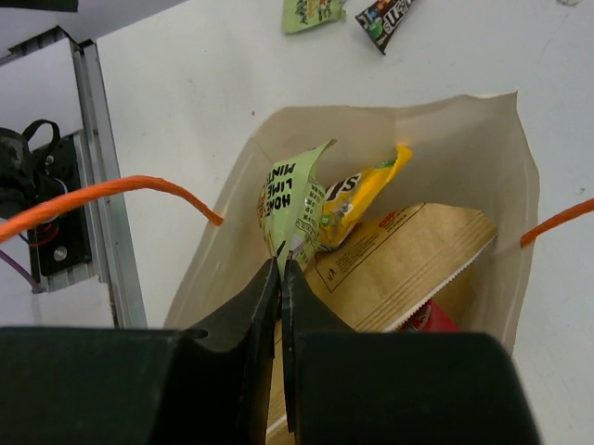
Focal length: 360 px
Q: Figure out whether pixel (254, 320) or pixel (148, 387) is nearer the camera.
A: pixel (148, 387)
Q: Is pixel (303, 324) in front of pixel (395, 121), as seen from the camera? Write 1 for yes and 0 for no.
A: 1
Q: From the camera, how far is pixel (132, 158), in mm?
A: 519 millimeters
